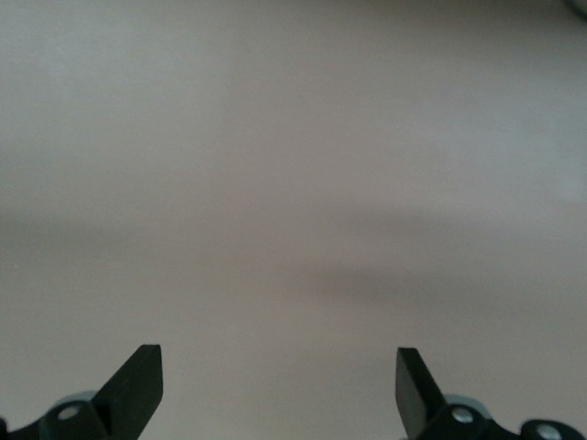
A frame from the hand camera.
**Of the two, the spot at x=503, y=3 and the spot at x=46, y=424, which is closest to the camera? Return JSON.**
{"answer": "spot at x=46, y=424"}

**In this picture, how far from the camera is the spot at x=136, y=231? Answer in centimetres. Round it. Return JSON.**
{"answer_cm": 50}

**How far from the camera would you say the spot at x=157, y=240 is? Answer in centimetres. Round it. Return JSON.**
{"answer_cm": 51}

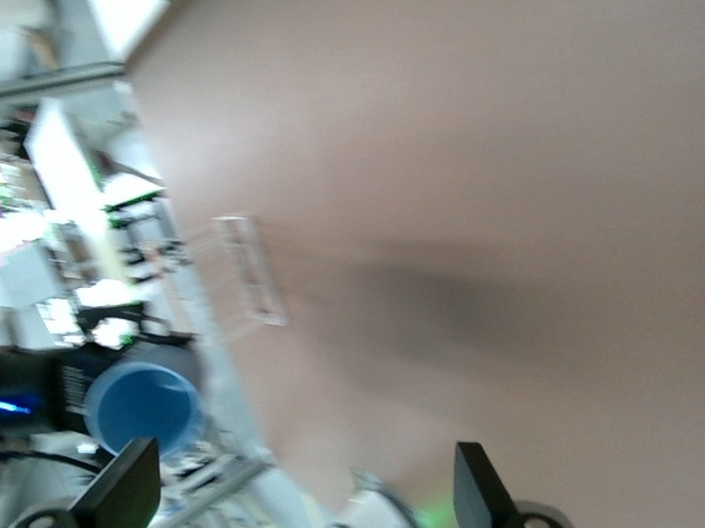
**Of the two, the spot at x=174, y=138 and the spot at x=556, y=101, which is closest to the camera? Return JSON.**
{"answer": "spot at x=556, y=101"}

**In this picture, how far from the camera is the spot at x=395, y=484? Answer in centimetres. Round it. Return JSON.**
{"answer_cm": 88}

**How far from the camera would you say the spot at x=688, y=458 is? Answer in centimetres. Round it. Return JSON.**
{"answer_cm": 42}

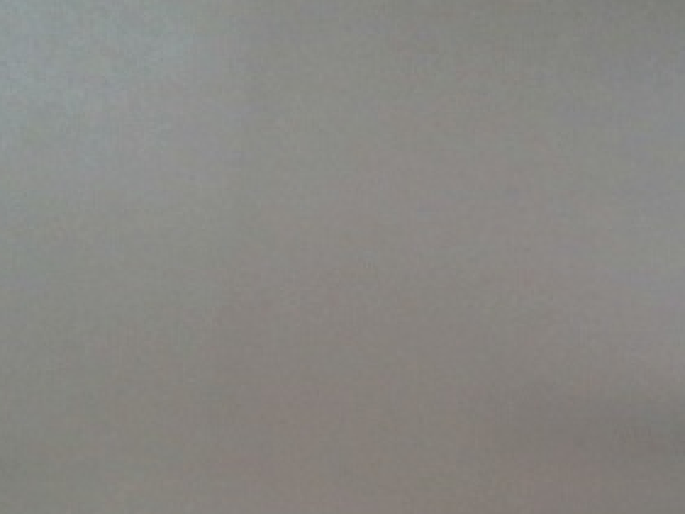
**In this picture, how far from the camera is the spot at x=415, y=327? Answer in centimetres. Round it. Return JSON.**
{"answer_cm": 54}

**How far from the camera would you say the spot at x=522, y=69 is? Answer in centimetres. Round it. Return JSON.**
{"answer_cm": 53}

